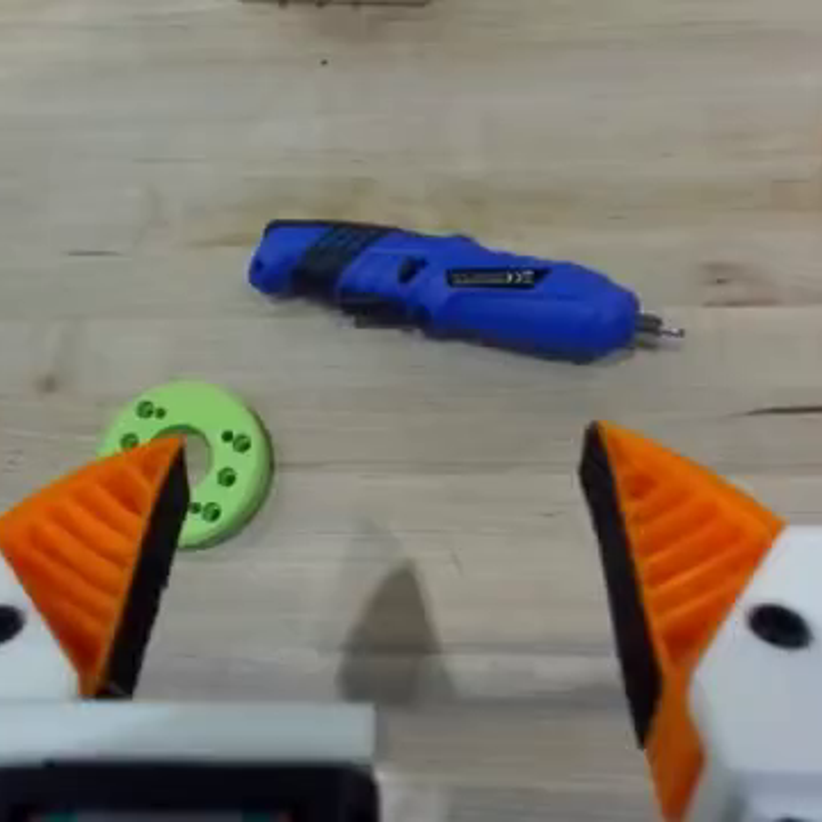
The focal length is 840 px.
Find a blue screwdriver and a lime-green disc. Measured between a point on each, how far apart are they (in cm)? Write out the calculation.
Blue screwdriver: at (496, 297), depth ≈ 41.6 cm
Lime-green disc: at (181, 407), depth ≈ 44.2 cm
Difference across the image ≈ 17.2 cm
Depth difference = 44.2 - 41.6 = 2.6 cm
Straight-line distance = √(difference across the image² + depth difference²) = √(17.2² + 2.6²) = 17.4 cm
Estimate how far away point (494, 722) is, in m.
0.39
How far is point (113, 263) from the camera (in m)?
0.50
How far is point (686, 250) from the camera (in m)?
0.46
